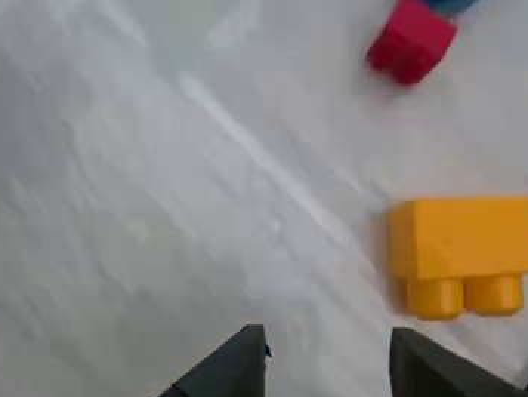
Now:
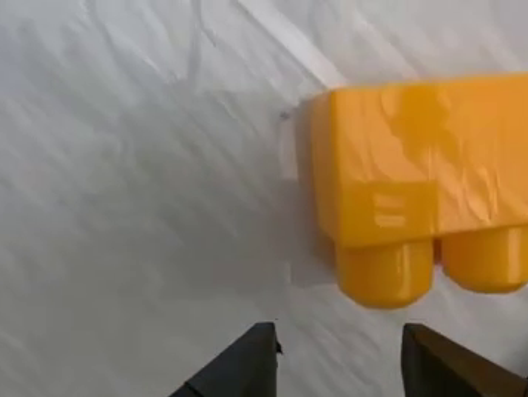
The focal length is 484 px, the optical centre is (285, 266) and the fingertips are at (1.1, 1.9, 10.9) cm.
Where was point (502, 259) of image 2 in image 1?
[500, 295]
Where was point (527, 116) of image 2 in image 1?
[505, 217]
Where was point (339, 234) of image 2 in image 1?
[416, 271]
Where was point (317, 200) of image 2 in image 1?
[394, 260]
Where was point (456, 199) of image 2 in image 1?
[473, 257]
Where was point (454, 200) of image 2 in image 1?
[472, 258]
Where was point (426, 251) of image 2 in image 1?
[459, 286]
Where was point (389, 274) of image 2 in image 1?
[440, 298]
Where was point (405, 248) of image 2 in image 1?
[448, 283]
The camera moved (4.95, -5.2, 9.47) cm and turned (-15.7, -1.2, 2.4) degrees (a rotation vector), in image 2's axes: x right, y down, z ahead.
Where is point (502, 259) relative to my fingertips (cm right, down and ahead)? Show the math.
In image 1: (500, 295)
Lens distortion: small
Corrected for the turn = (500, 295) rotated by (15.7, 1.2, -2.4) degrees = (516, 151)
Shift in y = 151 - 259 = -108 px
Pixels from centre = 151 - 266 = -115 px
Depth = (focal length * move down - pixels from centre * move ahead) / shift = (484 * (-5.2) - (-115) * 9.47) / (-108) = (-2516.8 - (-1089.05)) / (-108) = -1427.75 / (-108) = 13.2 cm
Right of the camera = (x - centre x) * depth / focal length = (502 - 285) * 13.2 / 484 = 5.9 cm
Down from the camera = (y - centre y) * depth / focal length = (259 - 266) * 13.2 / 484 = -0.2 cm
Offset = (right, down, depth) - fingertips = (5.9, -0.2, 13.2) - (1.1, 1.9, 10.9) = (4.8, -2.1, 2.3) cm
Is that point where the fingertips would close? no
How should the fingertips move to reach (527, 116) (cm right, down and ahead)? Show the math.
In image 1: (505, 217)
Lens distortion: small
Corrected for the turn = (505, 217) rotated by (15.7, 1.2, -2.4) degrees = (529, 64)
Shift in y = 64 - 116 = -52 px
Pixels from centre = 64 - 266 = -202 px
Depth = (focal length * move down - pixels from centre * move ahead) / shift = (484 * (-5.2) - (-202) * 9.47) / (-52) = (-2516.8 - (-1912.94)) / (-52) = -603.86 / (-52) = 11.6 cm
Right of the camera = (x - centre x) * depth / focal length = (527 - 285) * 11.6 / 484 = 5.8 cm
Down from the camera = (y - centre y) * depth / focal length = (116 - 266) * 11.6 / 484 = -3.6 cm
Offset = (right, down, depth) - fingertips = (5.8, -3.6, 11.6) - (1.1, 1.9, 10.9) = (4.7, -5.5, 0.7) cm
Is that point where the fingertips would close? no
